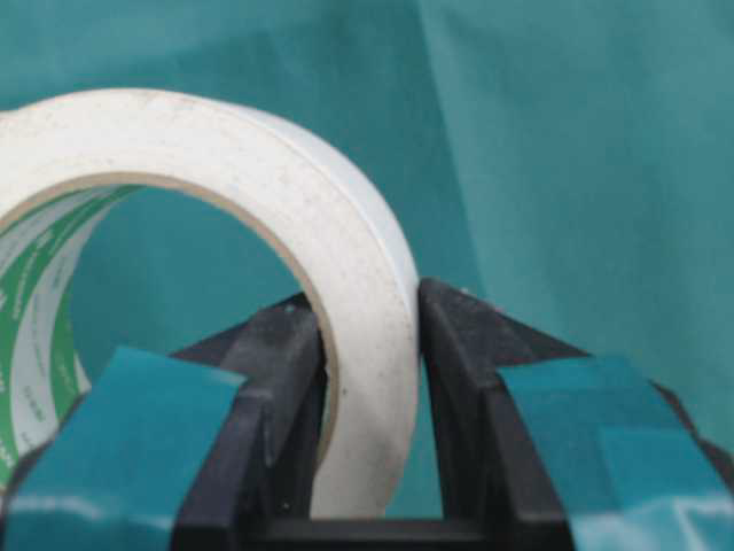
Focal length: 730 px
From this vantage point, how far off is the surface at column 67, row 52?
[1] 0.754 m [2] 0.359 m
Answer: [2] 0.359 m
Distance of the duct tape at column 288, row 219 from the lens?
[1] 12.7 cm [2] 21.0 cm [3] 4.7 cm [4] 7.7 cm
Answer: [1] 12.7 cm
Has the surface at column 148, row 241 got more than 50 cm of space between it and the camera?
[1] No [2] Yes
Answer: [1] No
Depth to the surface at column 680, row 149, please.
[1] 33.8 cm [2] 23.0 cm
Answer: [1] 33.8 cm
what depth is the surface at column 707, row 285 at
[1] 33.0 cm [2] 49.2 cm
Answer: [1] 33.0 cm
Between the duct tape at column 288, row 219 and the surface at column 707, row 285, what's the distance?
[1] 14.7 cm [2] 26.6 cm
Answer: [2] 26.6 cm
